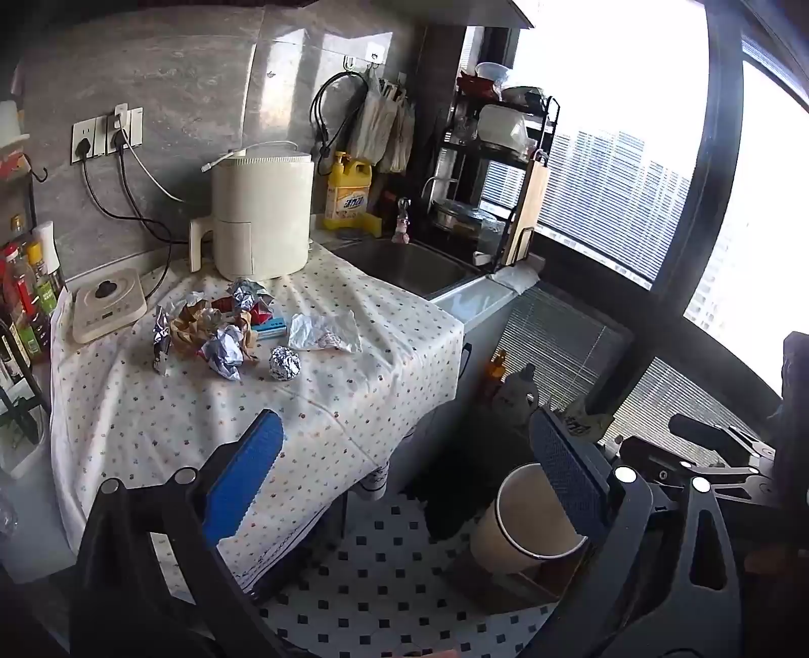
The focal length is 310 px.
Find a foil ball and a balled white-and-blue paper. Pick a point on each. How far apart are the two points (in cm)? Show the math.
Foil ball: pixel (284, 363), depth: about 38.2 cm
Balled white-and-blue paper: pixel (224, 356), depth: about 35.1 cm
Gap across the image: about 7.6 cm
Depth gap = 38.2 - 35.1 = 3.1 cm
Total distance = sqrt(gap across the image^2 + depth gap^2) = sqrt(7.6^2 + 3.1^2) = 8.2 cm
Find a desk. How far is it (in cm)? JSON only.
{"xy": [152, 420], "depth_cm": 28.2}
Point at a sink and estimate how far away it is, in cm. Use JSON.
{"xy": [404, 263], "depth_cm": 95.6}
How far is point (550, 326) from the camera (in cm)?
102.1
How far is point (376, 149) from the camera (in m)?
0.834
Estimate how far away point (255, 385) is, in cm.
37.7
